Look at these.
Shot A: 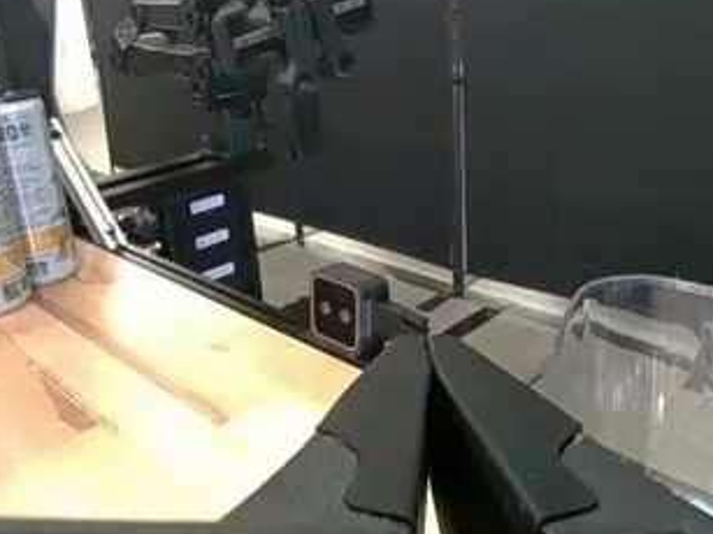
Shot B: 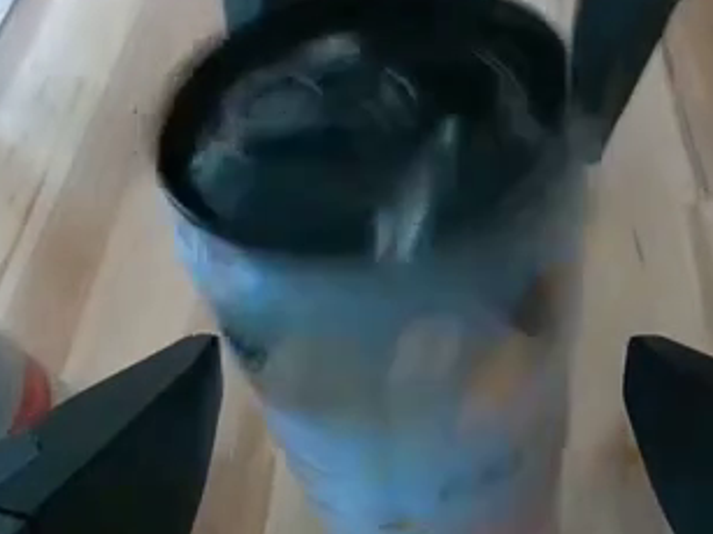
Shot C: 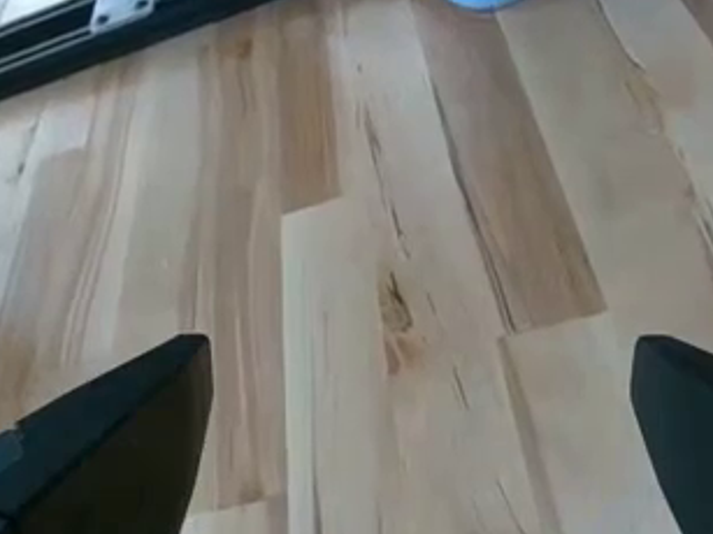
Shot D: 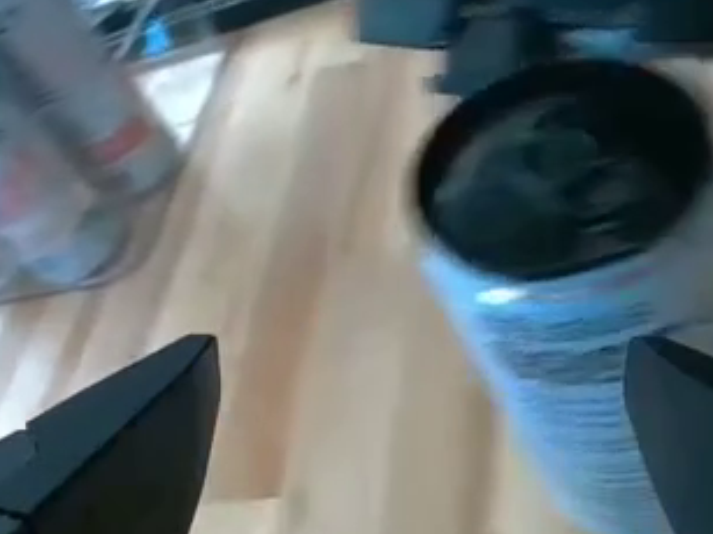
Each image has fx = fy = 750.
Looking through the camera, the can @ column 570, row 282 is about 12.8 cm away.
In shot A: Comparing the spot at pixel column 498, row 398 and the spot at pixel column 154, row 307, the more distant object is the spot at pixel column 154, row 307.
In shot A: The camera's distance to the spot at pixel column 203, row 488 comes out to 38.4 cm.
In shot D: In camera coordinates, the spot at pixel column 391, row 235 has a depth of 36.5 cm.
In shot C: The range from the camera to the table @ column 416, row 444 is 27.9 cm.
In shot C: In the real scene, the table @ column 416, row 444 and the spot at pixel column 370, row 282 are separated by 8.1 cm, point to point.
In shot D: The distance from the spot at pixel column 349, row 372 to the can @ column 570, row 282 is 20.2 cm.
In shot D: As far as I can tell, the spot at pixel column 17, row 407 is 39.5 cm from the camera.
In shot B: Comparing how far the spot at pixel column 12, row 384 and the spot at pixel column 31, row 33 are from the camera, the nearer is the spot at pixel column 12, row 384.
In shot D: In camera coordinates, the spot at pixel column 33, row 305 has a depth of 45.0 cm.
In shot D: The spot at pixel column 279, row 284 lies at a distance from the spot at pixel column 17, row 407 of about 15.5 cm.
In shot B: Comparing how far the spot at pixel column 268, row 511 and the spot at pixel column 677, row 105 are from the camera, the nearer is the spot at pixel column 268, row 511.
